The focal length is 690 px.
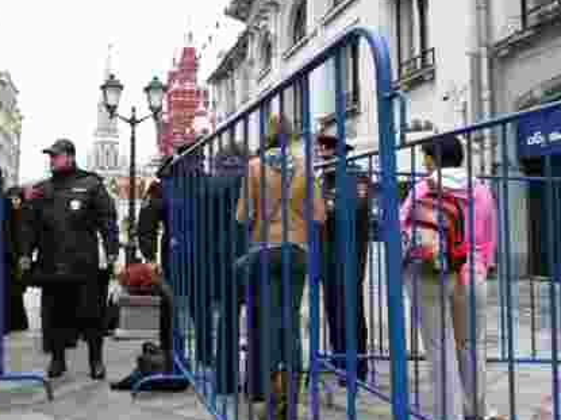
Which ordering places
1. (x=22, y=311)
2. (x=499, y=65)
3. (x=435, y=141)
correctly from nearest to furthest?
(x=435, y=141) → (x=22, y=311) → (x=499, y=65)

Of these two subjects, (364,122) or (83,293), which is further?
(364,122)

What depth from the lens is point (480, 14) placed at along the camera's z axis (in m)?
13.7

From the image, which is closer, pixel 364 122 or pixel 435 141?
pixel 435 141

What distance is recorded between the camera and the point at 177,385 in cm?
480

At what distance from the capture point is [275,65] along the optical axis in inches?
1049

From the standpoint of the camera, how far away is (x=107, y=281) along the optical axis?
224 inches

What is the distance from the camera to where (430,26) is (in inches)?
608

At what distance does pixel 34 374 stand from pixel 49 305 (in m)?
0.64

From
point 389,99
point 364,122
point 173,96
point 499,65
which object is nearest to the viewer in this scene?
point 389,99

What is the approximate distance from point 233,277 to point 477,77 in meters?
11.3

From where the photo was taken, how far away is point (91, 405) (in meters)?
4.32

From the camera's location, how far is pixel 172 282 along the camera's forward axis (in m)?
4.85

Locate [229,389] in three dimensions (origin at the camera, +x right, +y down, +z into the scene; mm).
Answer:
(-308, 994, 3928)

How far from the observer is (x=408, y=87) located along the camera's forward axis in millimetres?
16249

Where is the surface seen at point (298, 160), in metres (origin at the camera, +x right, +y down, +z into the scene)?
(0.06, -0.21, 2.93)

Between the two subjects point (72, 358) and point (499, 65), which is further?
point (499, 65)

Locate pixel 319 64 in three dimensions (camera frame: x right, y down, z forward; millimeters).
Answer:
(108, -443, 2117)

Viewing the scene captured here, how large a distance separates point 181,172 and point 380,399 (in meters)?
1.88

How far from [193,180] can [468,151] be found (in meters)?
1.46

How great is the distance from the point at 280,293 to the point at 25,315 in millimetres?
4964

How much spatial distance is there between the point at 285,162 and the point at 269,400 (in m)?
0.92

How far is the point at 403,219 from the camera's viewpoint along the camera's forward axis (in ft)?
14.1
